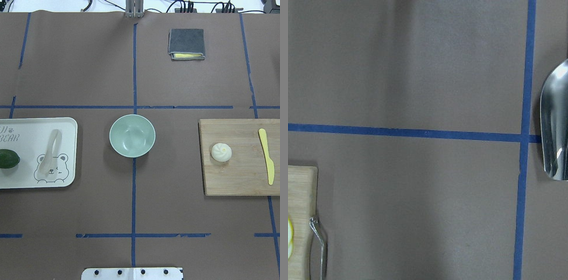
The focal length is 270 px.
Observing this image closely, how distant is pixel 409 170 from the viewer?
339 millimetres

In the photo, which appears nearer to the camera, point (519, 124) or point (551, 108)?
point (551, 108)

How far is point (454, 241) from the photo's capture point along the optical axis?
335mm

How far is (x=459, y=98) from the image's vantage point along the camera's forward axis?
0.333 meters

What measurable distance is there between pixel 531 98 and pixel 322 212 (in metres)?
0.297

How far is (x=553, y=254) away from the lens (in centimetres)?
32.4

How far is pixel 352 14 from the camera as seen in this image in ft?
1.128

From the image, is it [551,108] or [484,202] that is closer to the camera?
[551,108]

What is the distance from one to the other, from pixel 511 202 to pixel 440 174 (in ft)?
0.308

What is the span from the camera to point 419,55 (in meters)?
0.337

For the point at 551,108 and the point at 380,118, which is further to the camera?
the point at 380,118

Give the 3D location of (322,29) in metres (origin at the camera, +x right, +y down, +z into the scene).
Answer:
(-0.135, -0.140, 0.347)

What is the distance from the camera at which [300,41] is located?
350 mm

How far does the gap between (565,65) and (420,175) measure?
0.208m

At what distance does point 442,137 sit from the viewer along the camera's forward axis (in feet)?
1.100

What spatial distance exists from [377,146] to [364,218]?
0.093 m

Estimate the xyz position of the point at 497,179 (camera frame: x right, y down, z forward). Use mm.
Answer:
(86, 48, 330)

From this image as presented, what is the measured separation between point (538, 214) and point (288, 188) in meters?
0.307

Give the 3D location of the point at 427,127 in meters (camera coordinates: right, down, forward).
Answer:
(0.000, -0.016, 0.337)

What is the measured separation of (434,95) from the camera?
0.335 m

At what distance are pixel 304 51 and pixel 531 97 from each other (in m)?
0.292
